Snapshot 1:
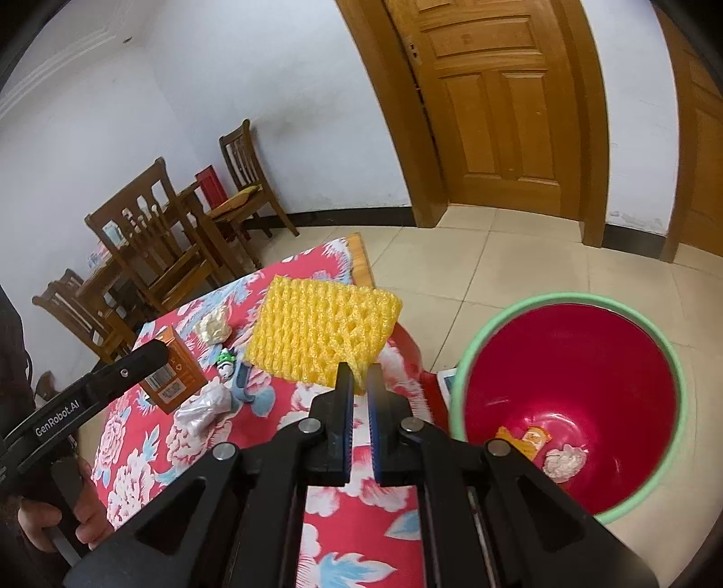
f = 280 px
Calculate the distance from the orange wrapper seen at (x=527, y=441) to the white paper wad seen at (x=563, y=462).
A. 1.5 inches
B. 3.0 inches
B. 3.0 inches
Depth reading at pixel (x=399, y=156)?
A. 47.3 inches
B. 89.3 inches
A. 47.3 inches
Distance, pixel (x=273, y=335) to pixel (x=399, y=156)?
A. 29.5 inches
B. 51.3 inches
B. 51.3 inches
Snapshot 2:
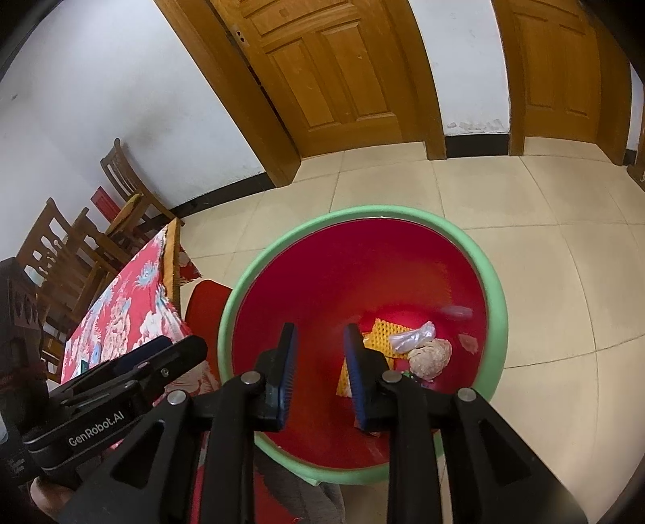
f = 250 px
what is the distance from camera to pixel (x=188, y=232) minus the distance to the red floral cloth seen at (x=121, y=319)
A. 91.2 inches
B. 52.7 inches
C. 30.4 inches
B. 52.7 inches
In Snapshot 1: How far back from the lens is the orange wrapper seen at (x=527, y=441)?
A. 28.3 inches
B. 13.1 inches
B. 13.1 inches
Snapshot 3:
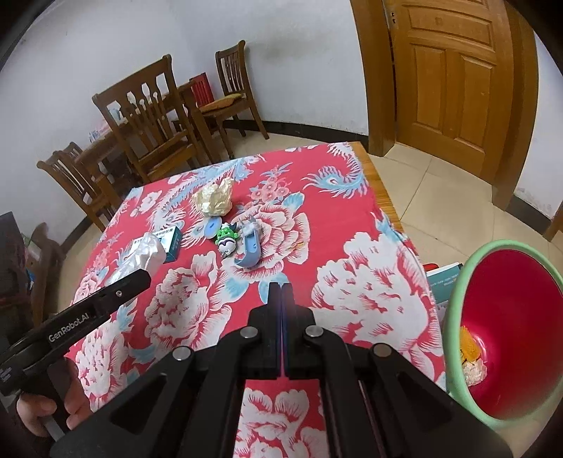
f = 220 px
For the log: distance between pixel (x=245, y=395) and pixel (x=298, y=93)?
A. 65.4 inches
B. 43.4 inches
A. 65.4 inches
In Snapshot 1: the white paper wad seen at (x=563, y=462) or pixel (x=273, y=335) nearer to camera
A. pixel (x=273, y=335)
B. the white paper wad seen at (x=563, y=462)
A. pixel (x=273, y=335)
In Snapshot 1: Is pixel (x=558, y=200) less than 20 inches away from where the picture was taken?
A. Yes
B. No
B. No
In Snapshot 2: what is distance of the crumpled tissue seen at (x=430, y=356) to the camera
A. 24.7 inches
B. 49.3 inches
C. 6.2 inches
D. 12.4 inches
D. 12.4 inches
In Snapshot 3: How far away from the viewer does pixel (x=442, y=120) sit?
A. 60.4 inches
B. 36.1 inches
B. 36.1 inches
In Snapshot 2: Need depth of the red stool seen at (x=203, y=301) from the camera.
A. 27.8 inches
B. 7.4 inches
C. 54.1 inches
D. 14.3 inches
D. 14.3 inches
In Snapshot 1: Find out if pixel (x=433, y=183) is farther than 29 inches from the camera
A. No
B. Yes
B. Yes
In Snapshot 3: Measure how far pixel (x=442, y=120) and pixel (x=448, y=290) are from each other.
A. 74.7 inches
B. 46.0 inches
B. 46.0 inches
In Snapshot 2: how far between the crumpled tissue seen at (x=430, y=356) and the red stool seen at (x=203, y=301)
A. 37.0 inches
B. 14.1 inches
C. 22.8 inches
B. 14.1 inches
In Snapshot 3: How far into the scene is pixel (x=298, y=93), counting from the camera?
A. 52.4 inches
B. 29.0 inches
A. 52.4 inches
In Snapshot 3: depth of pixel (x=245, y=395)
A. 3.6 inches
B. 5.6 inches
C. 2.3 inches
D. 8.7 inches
B. 5.6 inches
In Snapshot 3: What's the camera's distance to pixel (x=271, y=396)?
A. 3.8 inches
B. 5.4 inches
B. 5.4 inches
